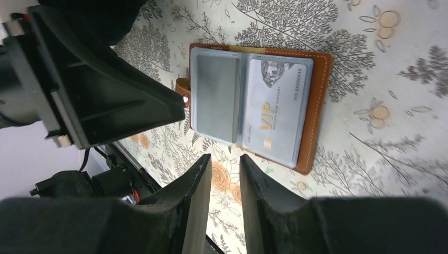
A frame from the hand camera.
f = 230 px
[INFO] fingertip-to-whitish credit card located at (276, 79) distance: 85 mm
